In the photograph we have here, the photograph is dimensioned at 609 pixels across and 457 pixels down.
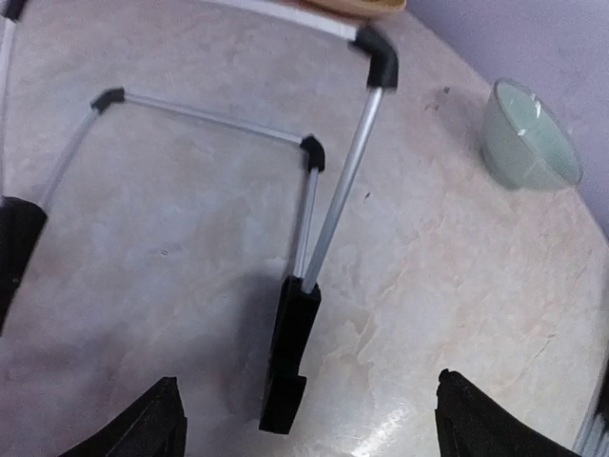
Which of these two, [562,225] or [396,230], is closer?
[396,230]

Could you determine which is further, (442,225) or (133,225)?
(442,225)

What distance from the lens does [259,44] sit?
0.263 metres

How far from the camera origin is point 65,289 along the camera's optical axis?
0.137 metres

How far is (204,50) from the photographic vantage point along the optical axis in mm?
241

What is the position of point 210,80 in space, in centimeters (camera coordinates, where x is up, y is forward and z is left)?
(11.0, 22.7, 7.0)

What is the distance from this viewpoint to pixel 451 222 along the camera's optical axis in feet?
0.769

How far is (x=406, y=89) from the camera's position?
11.75 inches

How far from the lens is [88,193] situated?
0.532 feet

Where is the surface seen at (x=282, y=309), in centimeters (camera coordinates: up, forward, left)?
(-3.6, 14.7, 1.0)

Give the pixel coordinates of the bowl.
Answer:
[526, 137]

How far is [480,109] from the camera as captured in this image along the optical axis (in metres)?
0.333

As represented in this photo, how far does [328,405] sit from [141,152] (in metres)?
0.177

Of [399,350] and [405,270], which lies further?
[405,270]

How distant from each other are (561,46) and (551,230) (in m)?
0.288

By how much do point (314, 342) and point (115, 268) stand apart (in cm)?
10.8

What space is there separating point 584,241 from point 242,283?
15.15 inches

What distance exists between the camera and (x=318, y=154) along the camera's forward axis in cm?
21.8
